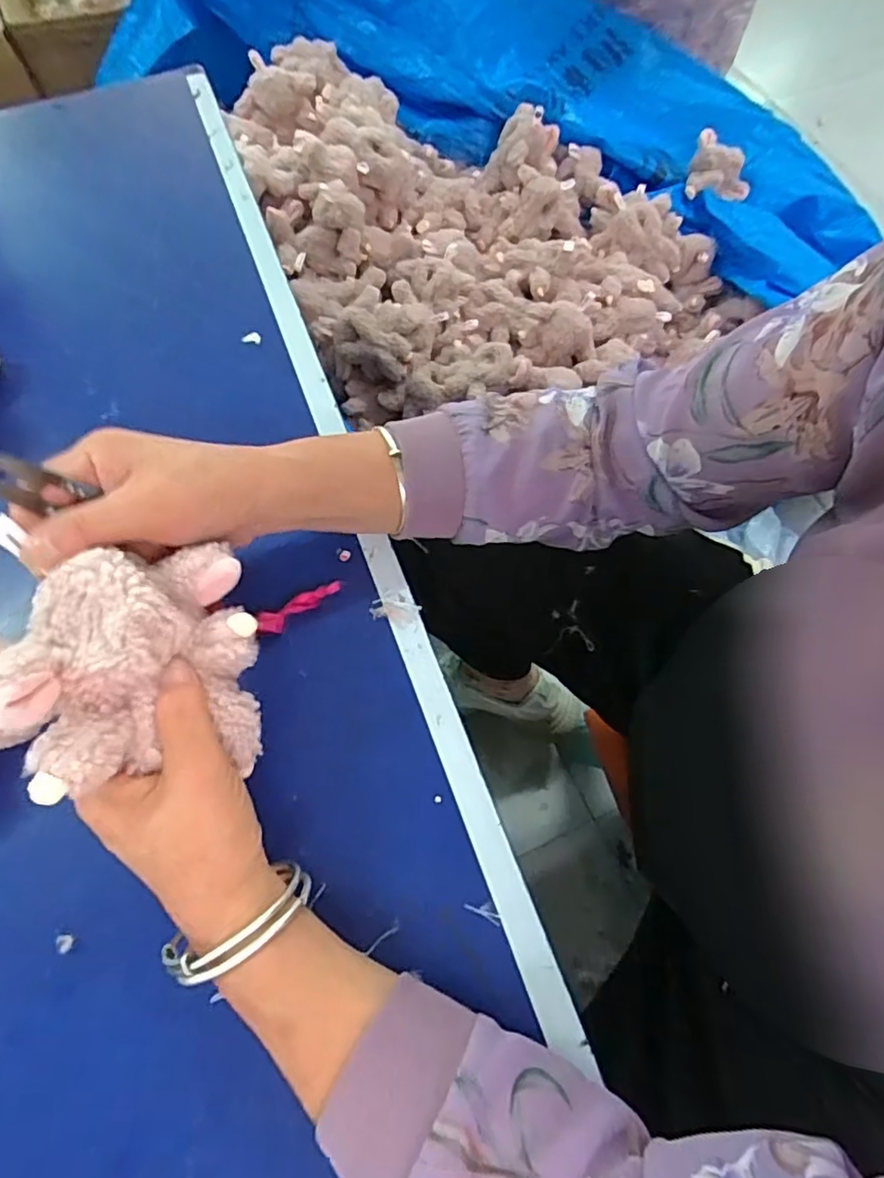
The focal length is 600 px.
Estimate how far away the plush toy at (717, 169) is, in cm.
105.9
